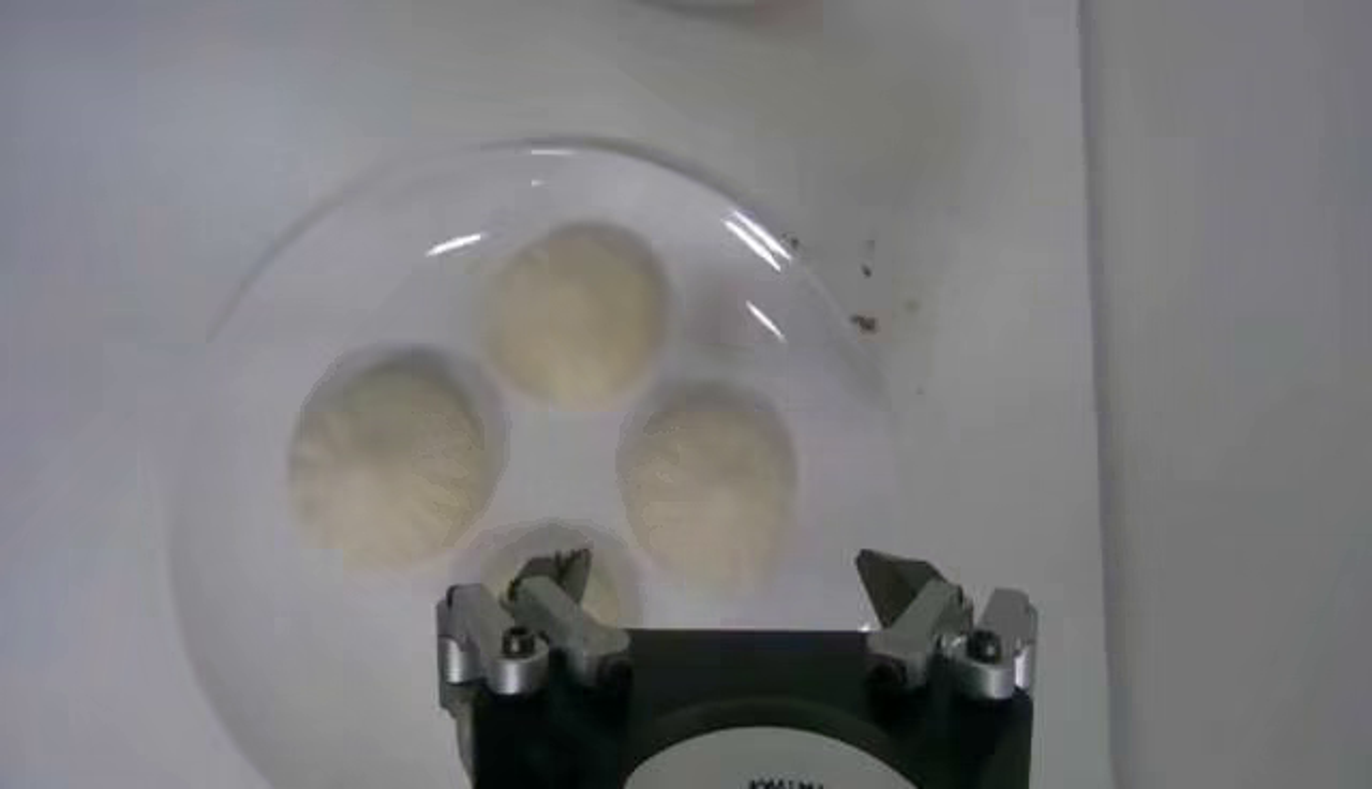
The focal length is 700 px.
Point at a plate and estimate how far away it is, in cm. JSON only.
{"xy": [258, 384], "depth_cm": 28.9}
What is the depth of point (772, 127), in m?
0.379
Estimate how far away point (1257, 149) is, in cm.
38.7
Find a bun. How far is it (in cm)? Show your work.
Pixel: (575, 316)
Edge pixels: (483, 316), (665, 316)
Size in the image = 665 − 483 = 182 px
True size ≈ 8.5 cm
Distance from the camera = focal length × true size ÷ size in the image = 700 × 8.5 ÷ 182 = 32.7 cm
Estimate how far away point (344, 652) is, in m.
0.290
